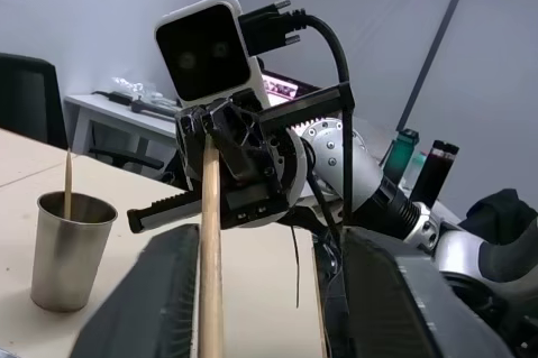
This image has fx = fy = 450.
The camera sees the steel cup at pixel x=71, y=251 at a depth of 13.7 inches.
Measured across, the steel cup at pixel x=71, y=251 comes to 2.0 inches.
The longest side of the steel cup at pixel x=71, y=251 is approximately 3.9 inches.
